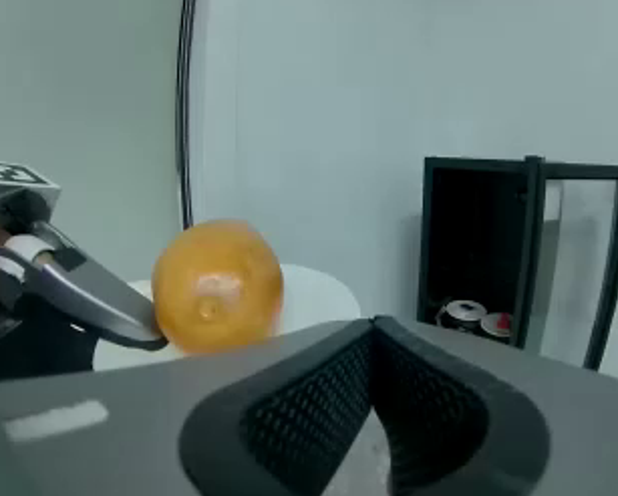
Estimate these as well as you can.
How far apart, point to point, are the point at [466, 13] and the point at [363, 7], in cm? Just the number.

53.4

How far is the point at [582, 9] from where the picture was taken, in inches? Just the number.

24.6

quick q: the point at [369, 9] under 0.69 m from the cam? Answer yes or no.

No

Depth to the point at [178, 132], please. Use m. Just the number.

0.986

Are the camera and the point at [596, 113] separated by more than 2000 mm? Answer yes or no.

No

